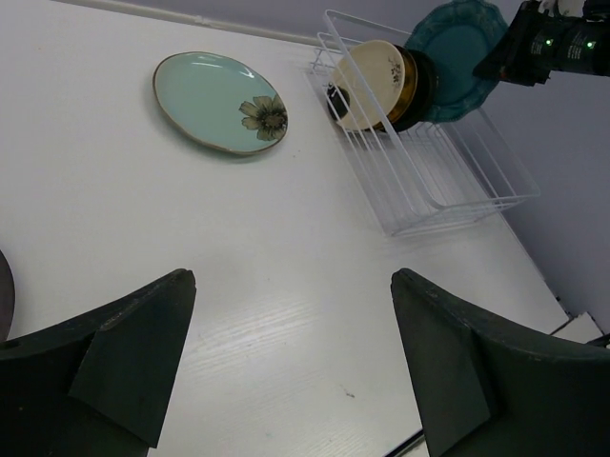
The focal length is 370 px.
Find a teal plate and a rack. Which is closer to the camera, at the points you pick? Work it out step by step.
Teal plate: at (216, 100), depth ≈ 54.7 cm
Rack: at (435, 176), depth ≈ 73.3 cm
Compare the depths: 54.7 < 73.3
Closer to the camera: teal plate
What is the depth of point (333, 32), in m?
0.618
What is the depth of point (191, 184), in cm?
45.8
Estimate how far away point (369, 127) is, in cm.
60.5
